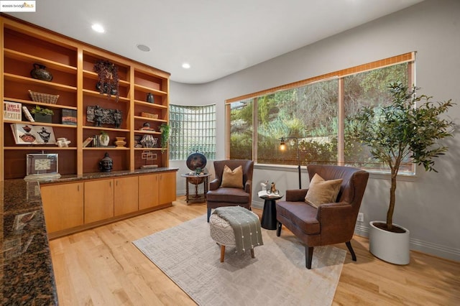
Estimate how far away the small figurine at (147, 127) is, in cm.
385.7
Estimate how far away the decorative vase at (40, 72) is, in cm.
264.6
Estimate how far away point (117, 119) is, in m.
3.453
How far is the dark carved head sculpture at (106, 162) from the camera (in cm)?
323.2
